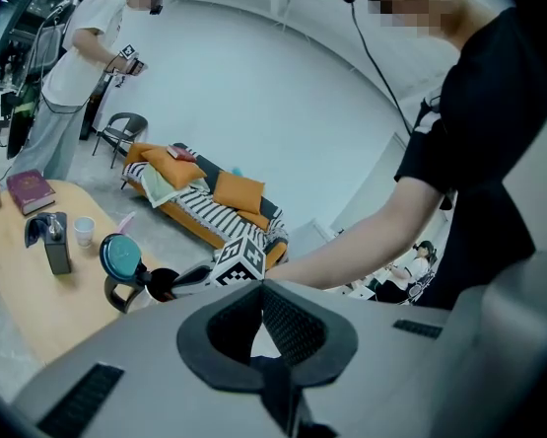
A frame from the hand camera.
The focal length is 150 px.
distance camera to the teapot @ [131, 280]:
195 millimetres
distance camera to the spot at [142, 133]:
1405 millimetres
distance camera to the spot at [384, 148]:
1645 millimetres
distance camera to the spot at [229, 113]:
1447 millimetres
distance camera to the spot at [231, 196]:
1490 millimetres
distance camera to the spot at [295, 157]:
1656 millimetres
